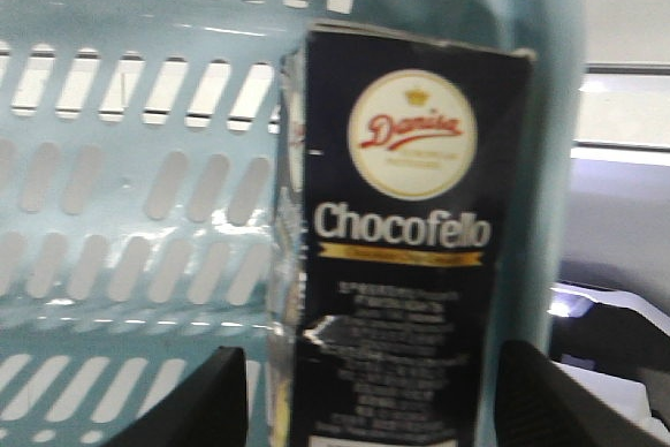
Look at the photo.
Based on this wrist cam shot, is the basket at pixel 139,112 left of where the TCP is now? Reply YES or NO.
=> YES
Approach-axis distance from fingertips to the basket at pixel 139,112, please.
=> 13.5cm
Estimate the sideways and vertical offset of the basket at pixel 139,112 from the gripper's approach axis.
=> 9.2cm left / 3.8cm up
